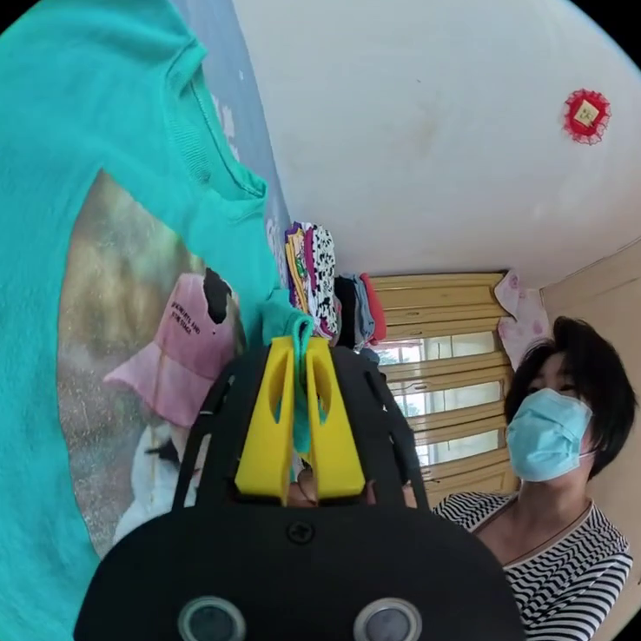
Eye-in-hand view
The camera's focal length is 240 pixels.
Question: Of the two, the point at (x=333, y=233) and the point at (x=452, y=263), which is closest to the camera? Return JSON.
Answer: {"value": "point at (x=333, y=233)"}

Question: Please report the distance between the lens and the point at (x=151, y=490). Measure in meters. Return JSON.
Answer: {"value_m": 0.14}

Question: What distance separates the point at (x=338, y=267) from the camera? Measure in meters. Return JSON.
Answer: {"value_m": 2.29}

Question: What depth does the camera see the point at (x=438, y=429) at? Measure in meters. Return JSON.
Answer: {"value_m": 2.25}

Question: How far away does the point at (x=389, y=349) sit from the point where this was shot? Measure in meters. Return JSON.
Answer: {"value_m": 2.41}

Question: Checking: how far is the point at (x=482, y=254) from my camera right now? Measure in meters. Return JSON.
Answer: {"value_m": 2.16}

